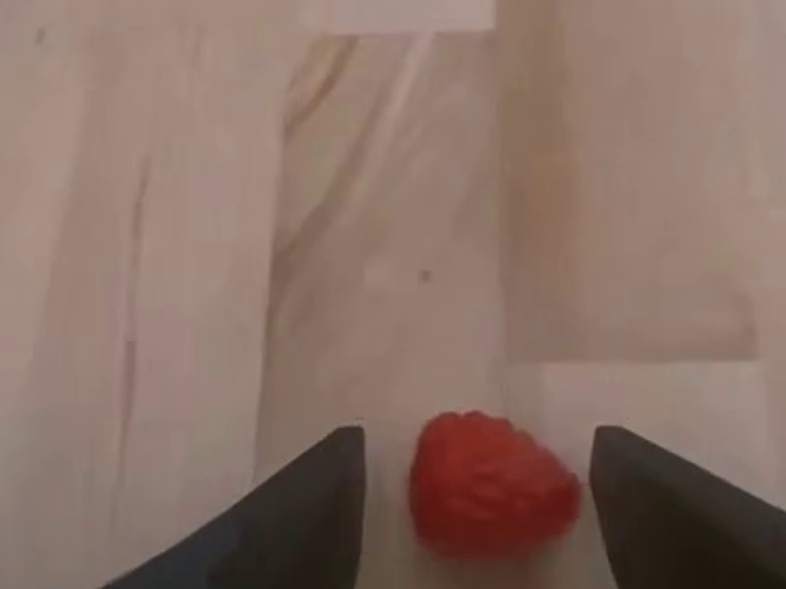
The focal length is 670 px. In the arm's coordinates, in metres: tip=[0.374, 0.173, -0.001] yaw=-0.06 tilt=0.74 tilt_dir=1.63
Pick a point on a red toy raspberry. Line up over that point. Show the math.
Red toy raspberry: at (489, 486)
Going straight down, the gripper lands at: (489, 447)
Error right in the picture: about -0.001 m
Error up in the picture: about -0.006 m
Picture right, in the arm's axes = (cos(yaw), sin(yaw)) = (cos(-0.06), sin(-0.06)) = (0.998, -0.060)
Picture up, in the arm's axes = (-sin(yaw), cos(yaw)) = (0.060, 0.998)
Move = error right * picture right + error up * picture up = -0.001 * (0.998, -0.060) + (-0.006) * (0.060, 0.998) = (-0.001, -0.006) m
Goal = tip + move = (0.374, 0.173) + (-0.001, -0.006) = (0.373, 0.167) m
Distance to move = sqrt((-0.001)^2 + (-0.006)^2) = 0.006 m
Lined up already (within 0.02 m)? 0.006 < 0.02, so yes
